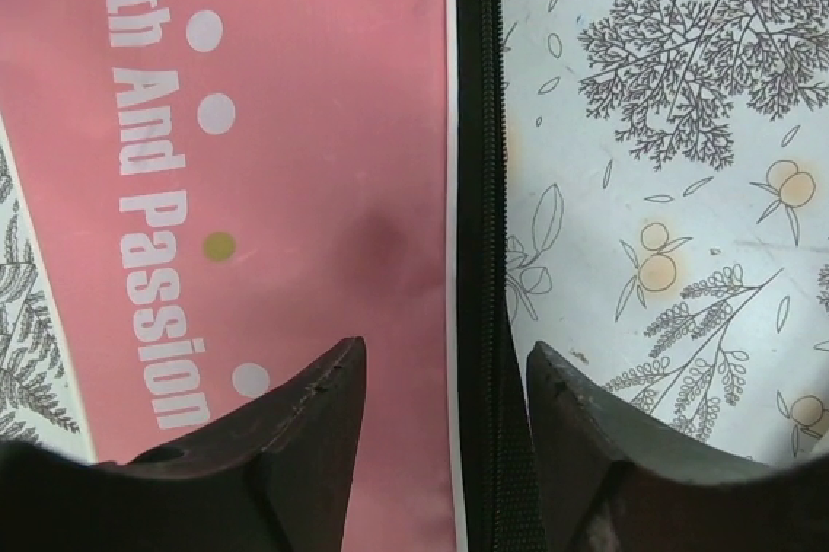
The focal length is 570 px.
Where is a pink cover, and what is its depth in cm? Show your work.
Pixel: (220, 93)
Edge pixels: (48, 278), (444, 270)
Size in pixels = √((444 - 48)² + (278 - 270)²) = 396 px
Physical size ≈ 11.2 cm
Depth = focal length × physical size / size in pixels = 570 × 11.2 / 396 = 16.1 cm
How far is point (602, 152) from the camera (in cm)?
17.0
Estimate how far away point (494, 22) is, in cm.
16.7
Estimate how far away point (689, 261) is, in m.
0.17
